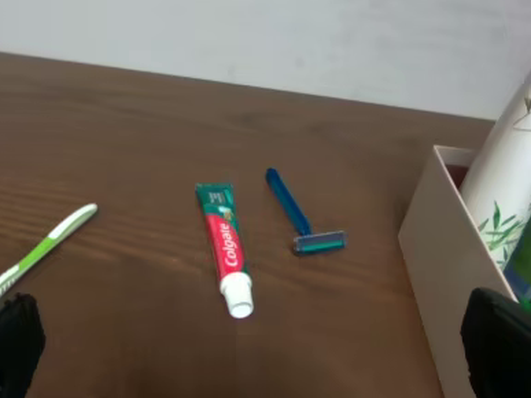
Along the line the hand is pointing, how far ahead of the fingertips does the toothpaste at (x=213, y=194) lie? Around 26.1 centimeters.
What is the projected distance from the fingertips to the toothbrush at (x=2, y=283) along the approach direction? Around 15.1 centimeters.
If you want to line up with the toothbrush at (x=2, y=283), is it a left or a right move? Left.
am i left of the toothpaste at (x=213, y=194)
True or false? False.
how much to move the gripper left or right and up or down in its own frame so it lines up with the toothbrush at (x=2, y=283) Left: 15.7 centimeters and down: 12.9 centimeters.
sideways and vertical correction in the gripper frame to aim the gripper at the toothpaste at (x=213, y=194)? Left: 2.6 centimeters and down: 12.7 centimeters.
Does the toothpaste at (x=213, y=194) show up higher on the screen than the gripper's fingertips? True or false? True.
